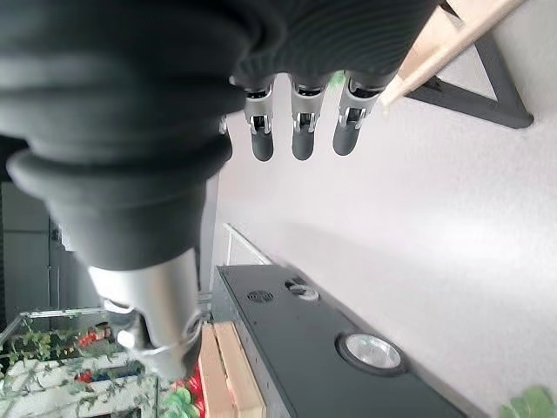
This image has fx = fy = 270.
[request] Which one is farther, camera-wise: pixel (x=251, y=378) or pixel (x=57, y=109)? Tell me briefly.
[reply] I think pixel (x=251, y=378).
[request] Guess how far pixel (x=149, y=309) is from the lens. Tell me briefly.
[reply] Looks like 67 mm.
[request] Is pixel (x=145, y=261) further back in the scene than pixel (x=30, y=15)?
[reply] Yes.
[request] Pixel (x=464, y=312) or pixel (x=402, y=333): which one is farther away from the camera? Tell me briefly.
[reply] Pixel (x=402, y=333) is more distant.
